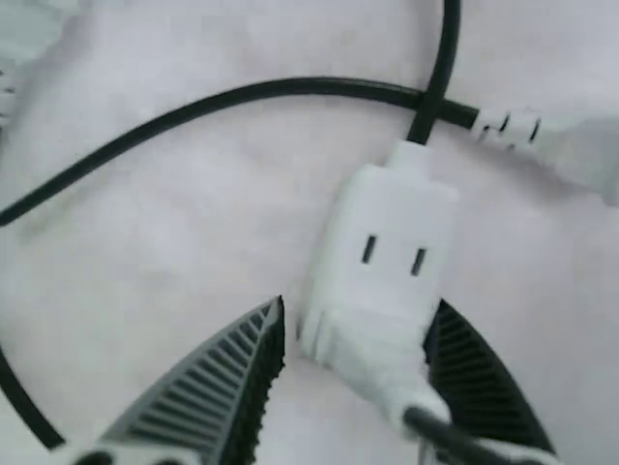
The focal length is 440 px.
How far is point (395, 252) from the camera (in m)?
0.122
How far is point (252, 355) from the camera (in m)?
0.101
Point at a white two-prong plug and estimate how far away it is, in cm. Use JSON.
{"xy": [566, 145], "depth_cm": 11.5}
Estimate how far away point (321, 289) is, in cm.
12.4
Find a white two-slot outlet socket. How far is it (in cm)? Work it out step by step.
Location: (387, 266)
Endpoints: (369, 311), (400, 143)
Apparent size = √((400 - 369)² + (311 - 143)²) = 171 px
True size ≈ 4.7 cm
Distance = focal length × true size / apparent size = 440 × 4.7 / 171 = 12.1 cm
